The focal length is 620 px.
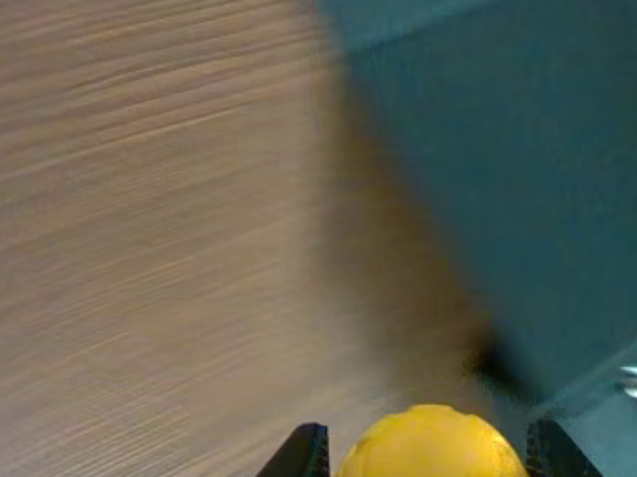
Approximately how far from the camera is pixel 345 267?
286 mm

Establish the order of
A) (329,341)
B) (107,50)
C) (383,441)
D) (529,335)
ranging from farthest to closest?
(329,341) → (107,50) → (529,335) → (383,441)

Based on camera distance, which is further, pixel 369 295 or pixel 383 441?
pixel 369 295

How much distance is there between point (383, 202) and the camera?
287 millimetres

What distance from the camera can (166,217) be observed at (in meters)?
0.272

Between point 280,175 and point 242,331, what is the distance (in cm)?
7.0

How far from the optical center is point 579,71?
272 mm

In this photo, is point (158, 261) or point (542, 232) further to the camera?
point (158, 261)

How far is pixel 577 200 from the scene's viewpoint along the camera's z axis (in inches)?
9.83

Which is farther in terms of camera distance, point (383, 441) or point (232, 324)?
point (232, 324)

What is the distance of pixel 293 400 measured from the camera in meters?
0.286

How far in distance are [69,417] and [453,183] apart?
0.601 feet

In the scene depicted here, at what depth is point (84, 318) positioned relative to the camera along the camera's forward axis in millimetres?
270

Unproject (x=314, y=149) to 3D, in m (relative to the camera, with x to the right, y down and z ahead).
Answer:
(0.000, -0.040, 0.280)

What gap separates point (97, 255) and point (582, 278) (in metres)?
0.197

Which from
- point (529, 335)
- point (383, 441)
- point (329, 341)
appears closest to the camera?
point (383, 441)

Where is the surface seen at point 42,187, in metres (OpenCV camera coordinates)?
(-0.105, -0.020, 0.264)

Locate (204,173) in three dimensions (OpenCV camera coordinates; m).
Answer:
(-0.046, -0.027, 0.274)

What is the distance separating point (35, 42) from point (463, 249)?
7.25 inches

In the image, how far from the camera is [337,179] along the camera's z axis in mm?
283

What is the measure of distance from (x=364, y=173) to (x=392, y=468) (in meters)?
0.217

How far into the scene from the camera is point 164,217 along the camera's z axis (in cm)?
27.2
